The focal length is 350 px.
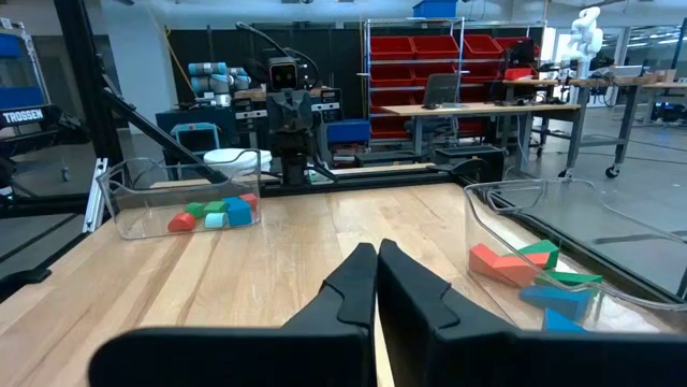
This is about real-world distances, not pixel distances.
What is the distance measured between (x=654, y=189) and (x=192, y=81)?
3850 millimetres

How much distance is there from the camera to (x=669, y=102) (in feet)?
16.499

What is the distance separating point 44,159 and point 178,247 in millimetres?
4262

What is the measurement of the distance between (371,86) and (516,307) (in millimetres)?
3650

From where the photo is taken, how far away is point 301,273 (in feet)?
1.505

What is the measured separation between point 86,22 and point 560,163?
13.278 ft

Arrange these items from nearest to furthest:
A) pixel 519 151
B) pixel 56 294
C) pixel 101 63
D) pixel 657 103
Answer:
pixel 56 294 < pixel 101 63 < pixel 519 151 < pixel 657 103

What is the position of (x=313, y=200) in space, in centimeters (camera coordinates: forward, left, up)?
(73.0, 6.7, -1.0)

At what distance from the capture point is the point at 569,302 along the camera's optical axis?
34.0cm

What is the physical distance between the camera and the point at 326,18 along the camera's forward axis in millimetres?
3785

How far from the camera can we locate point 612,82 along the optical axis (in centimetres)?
308.6

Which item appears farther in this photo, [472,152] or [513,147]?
[513,147]

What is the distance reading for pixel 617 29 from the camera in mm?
4647

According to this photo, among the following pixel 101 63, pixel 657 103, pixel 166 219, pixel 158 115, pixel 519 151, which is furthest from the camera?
pixel 657 103

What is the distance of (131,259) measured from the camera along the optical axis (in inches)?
20.09

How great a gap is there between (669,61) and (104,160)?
6405 millimetres

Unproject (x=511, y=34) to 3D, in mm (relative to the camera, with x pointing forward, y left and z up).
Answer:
(4125, -1965, 1909)

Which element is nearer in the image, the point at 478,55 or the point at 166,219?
the point at 166,219

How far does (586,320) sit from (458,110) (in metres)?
3.012

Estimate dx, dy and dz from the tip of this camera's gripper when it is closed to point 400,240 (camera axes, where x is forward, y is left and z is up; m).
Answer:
(0.431, -0.074, -0.050)

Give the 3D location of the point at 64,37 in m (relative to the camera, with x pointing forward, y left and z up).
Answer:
(0.601, 0.488, 0.275)

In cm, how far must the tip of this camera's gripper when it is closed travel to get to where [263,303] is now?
32.8

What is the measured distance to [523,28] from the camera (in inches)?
161.92

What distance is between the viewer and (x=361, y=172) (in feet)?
2.782

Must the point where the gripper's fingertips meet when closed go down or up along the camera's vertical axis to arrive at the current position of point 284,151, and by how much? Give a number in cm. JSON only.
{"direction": "up", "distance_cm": 11.3}

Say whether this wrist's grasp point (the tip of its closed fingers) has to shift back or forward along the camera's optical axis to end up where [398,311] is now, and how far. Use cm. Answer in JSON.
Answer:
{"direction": "back", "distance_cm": 2.9}

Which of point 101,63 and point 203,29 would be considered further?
point 203,29
